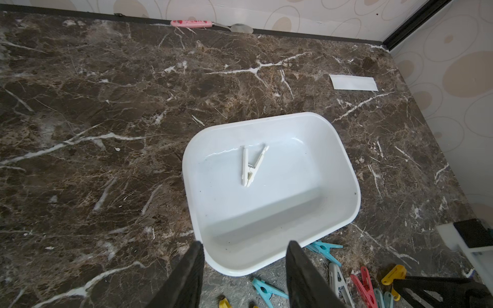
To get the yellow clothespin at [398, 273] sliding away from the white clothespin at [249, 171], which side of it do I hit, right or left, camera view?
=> Left
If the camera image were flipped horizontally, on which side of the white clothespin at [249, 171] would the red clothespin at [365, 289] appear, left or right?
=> Left
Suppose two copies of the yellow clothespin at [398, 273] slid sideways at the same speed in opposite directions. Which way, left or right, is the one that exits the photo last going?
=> Left
